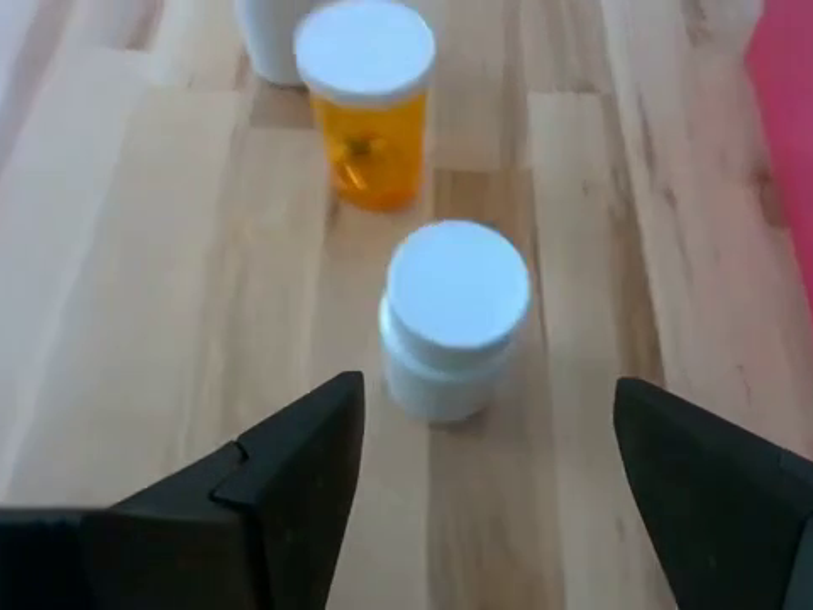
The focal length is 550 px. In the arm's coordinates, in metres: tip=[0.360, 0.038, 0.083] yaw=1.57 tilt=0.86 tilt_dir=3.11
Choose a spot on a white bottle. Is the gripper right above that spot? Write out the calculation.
White bottle: pixel (458, 293)
Spot straight below the gripper: (472, 489)
Error right in the picture ≈ -0.007 m
Error up in the picture ≈ 0.032 m
Picture right, in the arm's axes = (cos(yaw), sin(yaw)) = (cos(1.57), sin(1.57)) = (0.001, 1.000)
Picture up, in the arm's axes = (-sin(yaw), cos(yaw)) = (-1.000, 0.001)
Move = error right · picture right + error up · picture up = -0.007 · (0.001, 1.000) + 0.032 · (-1.000, 0.001) = (-0.032, -0.007) m
Target = tip + move = (0.360, 0.038) + (-0.032, -0.007) = (0.328, 0.031) m
Distance to move = √((-0.032)² + (-0.007)²) = 0.033 m
Lined up (within 0.02 m)? 0.033 ≥ 0.02, so no
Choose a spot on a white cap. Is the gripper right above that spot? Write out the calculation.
White cap: pixel (365, 39)
Spot straight below the gripper: (472, 489)
Error right in the picture ≈ -0.037 m
Error up in the picture ≈ 0.125 m
Picture right, in the arm's axes = (cos(yaw), sin(yaw)) = (cos(1.57), sin(1.57)) = (0.001, 1.000)
Picture up, in the arm's axes = (-sin(yaw), cos(yaw)) = (-1.000, 0.001)
Move = error right · picture right + error up · picture up = -0.037 · (0.001, 1.000) + 0.125 · (-1.000, 0.001) = (-0.125, -0.037) m
Target = tip + move = (0.360, 0.038) + (-0.125, -0.037) = (0.235, 0.001) m
Distance to move = √((-0.125)² + (-0.037)²) = 0.130 m
Lined up (within 0.02 m)? 0.130 ≥ 0.02, so no
